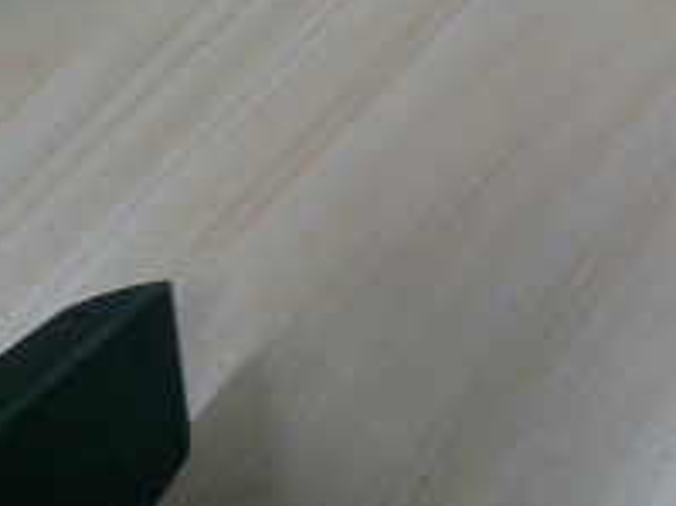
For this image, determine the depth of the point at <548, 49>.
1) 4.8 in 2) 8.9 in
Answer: 1
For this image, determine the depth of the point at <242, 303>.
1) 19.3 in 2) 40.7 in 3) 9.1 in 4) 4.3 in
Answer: 4
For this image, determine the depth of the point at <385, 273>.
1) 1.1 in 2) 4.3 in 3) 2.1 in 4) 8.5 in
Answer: 2
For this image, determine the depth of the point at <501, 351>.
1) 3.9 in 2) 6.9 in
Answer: 1
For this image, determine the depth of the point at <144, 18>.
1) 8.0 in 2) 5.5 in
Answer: 2
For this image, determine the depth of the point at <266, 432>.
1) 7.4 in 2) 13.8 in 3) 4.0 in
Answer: 3
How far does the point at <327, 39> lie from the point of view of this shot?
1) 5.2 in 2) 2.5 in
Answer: 1
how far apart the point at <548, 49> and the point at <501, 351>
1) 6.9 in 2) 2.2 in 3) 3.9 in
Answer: 2
